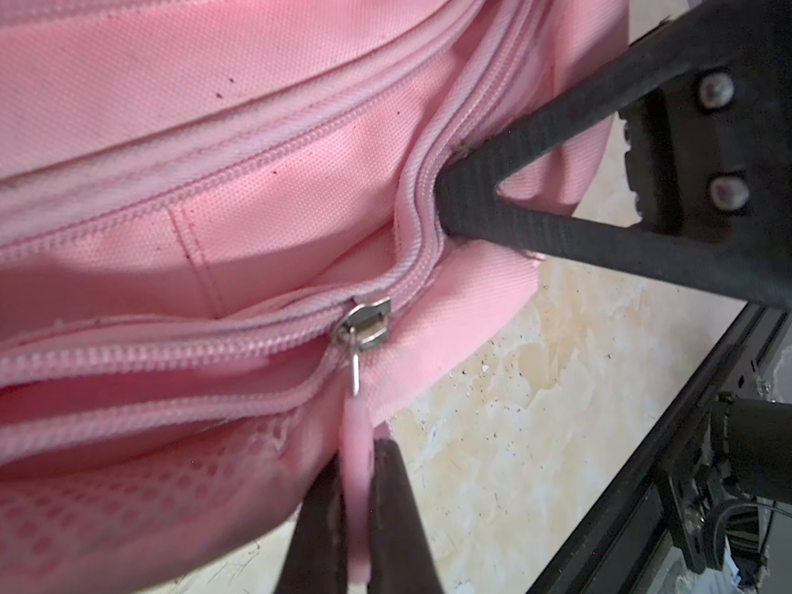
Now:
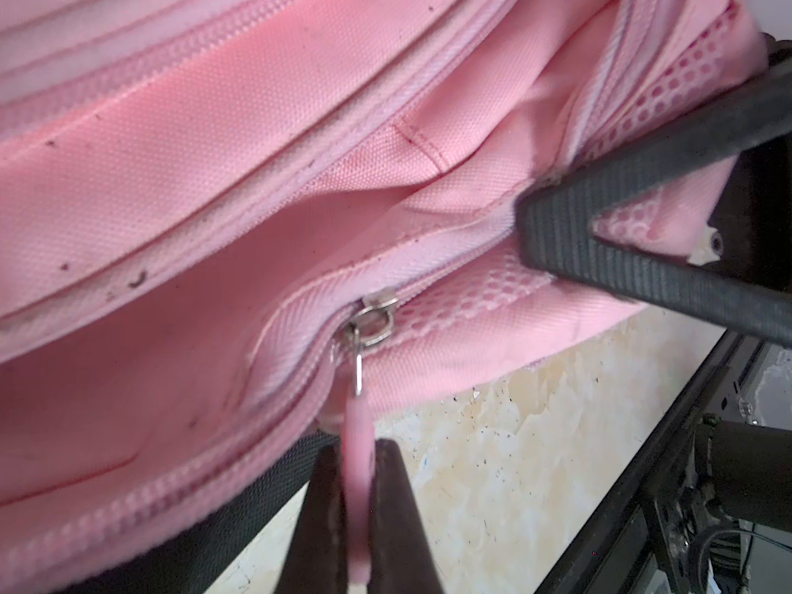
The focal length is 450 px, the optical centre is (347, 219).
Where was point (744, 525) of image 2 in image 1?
[763, 501]
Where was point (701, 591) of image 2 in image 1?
[718, 566]
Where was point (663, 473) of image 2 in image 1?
[678, 450]
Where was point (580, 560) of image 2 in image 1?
[593, 535]
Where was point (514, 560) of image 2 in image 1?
[526, 533]
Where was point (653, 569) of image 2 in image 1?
[668, 546]
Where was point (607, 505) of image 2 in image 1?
[620, 481]
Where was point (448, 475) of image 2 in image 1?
[457, 448]
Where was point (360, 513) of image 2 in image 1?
on the gripper
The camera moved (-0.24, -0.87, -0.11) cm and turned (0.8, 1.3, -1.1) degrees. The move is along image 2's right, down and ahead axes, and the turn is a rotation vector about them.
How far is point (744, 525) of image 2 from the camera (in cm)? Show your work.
Match in image 1: (763, 501)
Lens distortion: small, but non-square pixels can throw off triangulation
Estimated depth: about 31.7 cm
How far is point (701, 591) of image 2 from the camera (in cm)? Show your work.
Match in image 1: (718, 566)
Lens distortion: small, but non-square pixels can throw off triangulation
Estimated depth: about 29.7 cm
